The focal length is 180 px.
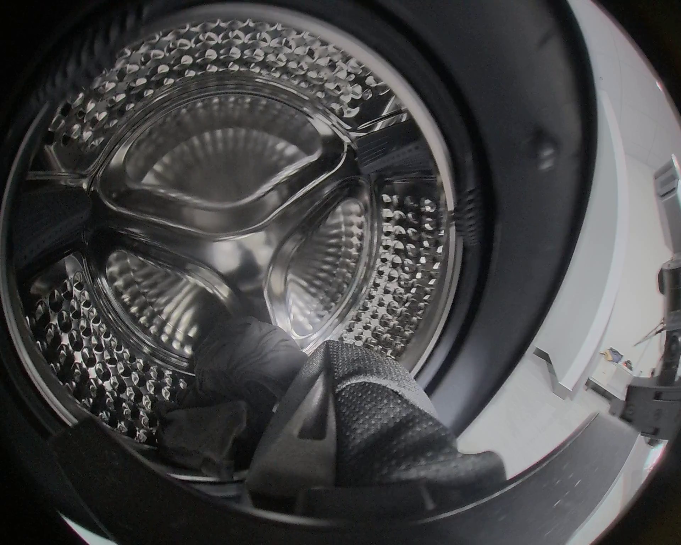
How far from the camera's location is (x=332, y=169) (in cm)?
27.3

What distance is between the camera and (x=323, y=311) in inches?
14.26

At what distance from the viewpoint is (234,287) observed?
24.2 centimetres

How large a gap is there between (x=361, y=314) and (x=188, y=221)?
13.08 inches

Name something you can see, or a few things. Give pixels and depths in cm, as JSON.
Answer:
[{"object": "steel drum", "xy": [213, 177], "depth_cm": 19.1}]

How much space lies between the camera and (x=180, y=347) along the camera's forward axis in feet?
0.83

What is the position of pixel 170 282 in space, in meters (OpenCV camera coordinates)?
(-0.238, 0.015, 0.203)

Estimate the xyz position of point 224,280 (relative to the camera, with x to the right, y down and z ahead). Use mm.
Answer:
(-161, 12, 234)

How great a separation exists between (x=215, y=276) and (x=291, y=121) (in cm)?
25.3

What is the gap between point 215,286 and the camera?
0.23m

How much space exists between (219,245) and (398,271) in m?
0.28

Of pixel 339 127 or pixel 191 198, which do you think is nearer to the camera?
pixel 191 198

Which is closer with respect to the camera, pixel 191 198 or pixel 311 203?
pixel 191 198

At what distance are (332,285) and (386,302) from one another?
111 mm

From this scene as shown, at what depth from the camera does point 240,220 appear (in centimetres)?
21.9

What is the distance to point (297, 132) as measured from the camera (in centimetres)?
23.5

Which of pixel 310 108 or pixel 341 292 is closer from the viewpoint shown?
pixel 310 108

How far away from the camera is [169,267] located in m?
0.20
